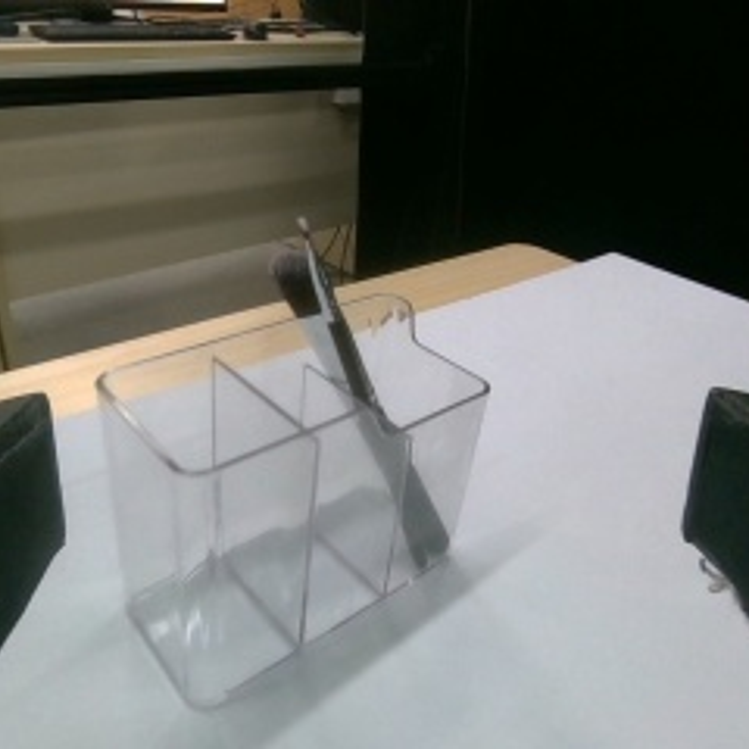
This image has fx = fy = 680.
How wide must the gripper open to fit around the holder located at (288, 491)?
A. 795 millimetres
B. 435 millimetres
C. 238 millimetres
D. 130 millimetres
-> D.
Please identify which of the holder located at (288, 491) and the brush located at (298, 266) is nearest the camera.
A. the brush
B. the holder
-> B.
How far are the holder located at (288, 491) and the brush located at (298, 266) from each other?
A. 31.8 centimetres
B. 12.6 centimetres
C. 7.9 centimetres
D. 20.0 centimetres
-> C.
